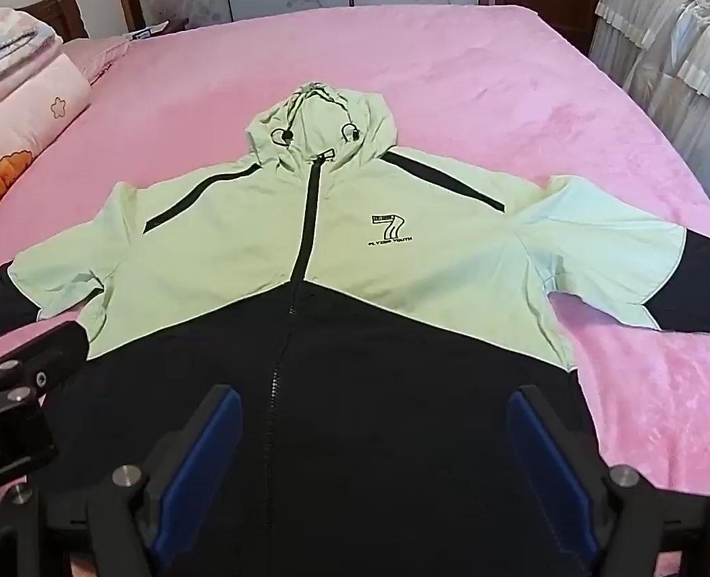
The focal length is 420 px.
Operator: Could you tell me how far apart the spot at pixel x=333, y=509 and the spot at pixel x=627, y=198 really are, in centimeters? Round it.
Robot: Just about 56 cm.
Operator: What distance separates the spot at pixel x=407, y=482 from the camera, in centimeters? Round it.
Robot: It's 30 cm away.
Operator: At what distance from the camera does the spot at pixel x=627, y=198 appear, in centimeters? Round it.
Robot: About 51 cm from the camera.
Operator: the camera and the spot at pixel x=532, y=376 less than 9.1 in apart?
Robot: nope
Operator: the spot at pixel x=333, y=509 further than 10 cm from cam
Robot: yep
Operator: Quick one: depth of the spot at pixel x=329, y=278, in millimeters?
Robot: The depth is 445 mm.
